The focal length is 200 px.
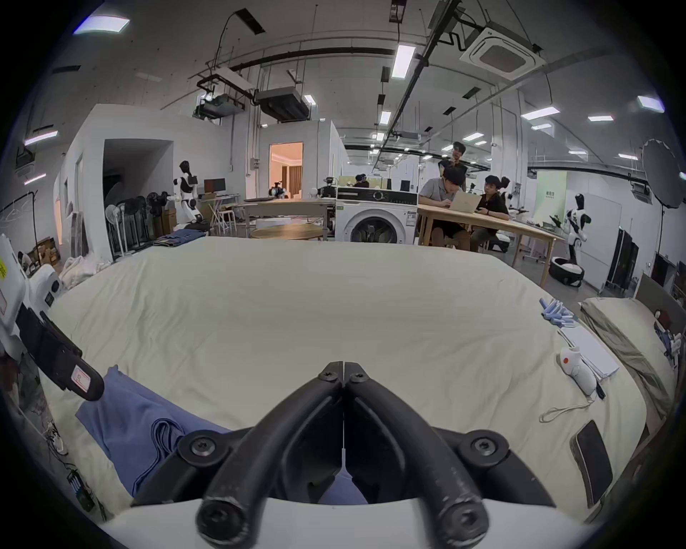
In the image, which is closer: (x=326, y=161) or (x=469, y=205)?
(x=469, y=205)

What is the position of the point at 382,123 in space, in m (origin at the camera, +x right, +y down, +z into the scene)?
(1.411, -5.358, 5.820)

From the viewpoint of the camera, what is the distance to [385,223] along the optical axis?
4.682 ft

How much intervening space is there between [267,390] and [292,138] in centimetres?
682.2

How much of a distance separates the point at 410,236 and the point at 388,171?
24.052ft

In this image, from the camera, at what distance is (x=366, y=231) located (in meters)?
1.465

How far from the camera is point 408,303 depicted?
46.1cm

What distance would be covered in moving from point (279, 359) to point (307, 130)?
6.731 m

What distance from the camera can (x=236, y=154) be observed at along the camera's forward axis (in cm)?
484.6

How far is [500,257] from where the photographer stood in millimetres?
3066

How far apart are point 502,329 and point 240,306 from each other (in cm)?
59.3

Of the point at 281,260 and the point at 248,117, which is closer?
the point at 281,260

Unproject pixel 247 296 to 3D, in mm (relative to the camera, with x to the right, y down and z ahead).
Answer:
(-233, 53, 457)

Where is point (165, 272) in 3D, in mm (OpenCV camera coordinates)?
(-628, -6, 538)

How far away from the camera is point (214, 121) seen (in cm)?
422.7

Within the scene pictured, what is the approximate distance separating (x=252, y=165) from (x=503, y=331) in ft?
22.503

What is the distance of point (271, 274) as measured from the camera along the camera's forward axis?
58.6 centimetres

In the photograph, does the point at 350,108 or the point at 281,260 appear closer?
the point at 281,260

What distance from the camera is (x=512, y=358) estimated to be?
273mm

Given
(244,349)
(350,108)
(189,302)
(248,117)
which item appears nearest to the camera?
(244,349)

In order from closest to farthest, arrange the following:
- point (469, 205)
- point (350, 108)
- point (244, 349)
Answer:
point (244, 349) < point (469, 205) < point (350, 108)

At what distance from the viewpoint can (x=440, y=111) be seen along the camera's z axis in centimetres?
647.9

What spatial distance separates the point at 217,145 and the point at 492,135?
8501mm
